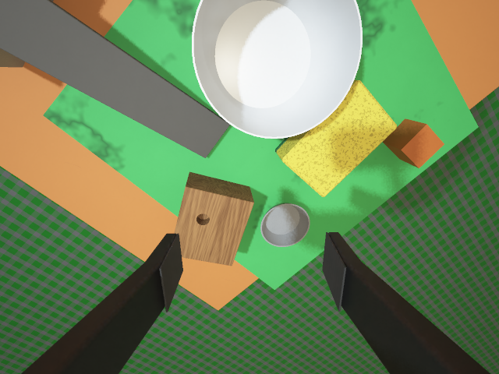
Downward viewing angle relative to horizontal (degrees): 66
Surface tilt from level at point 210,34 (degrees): 69
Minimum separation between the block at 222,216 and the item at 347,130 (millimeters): 48
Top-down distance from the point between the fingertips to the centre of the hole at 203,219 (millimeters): 67
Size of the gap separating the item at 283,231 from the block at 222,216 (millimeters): 21
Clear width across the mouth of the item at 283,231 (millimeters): 54
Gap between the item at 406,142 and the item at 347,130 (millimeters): 23
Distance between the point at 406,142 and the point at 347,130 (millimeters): 69
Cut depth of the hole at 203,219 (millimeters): 11
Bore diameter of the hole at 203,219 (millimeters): 13
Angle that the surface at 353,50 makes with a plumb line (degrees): 1
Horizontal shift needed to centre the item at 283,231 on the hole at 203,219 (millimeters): 93
